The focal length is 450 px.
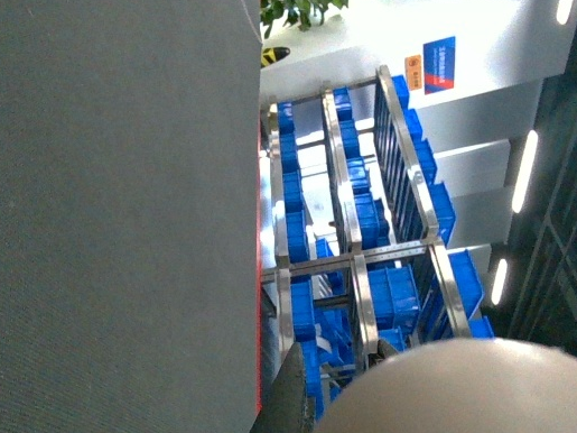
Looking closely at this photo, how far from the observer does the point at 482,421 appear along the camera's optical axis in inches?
2.81

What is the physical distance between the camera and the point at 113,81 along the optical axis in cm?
41.3

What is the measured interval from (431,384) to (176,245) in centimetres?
41.3

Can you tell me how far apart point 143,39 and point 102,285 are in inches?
12.25

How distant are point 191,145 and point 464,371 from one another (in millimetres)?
546

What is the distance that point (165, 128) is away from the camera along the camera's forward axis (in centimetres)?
51.7

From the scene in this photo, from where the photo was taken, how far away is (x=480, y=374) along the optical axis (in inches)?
3.11

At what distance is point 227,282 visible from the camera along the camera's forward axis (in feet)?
2.006

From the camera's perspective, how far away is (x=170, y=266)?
1.452 ft

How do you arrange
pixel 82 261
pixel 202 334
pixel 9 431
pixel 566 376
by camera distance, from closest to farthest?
pixel 566 376, pixel 9 431, pixel 82 261, pixel 202 334

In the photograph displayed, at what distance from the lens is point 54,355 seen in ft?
0.863

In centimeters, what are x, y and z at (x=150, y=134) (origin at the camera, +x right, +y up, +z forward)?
(-14.1, 8.4, 46.7)

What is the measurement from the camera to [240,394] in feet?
1.860

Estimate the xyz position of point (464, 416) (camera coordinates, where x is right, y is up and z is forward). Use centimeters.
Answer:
(2.9, -3.3, 7.2)

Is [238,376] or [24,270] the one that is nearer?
[24,270]

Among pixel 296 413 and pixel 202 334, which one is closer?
pixel 296 413

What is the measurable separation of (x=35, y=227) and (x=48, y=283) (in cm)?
3.5

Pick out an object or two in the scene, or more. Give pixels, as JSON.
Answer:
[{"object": "steel shelf", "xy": [360, 272]}]
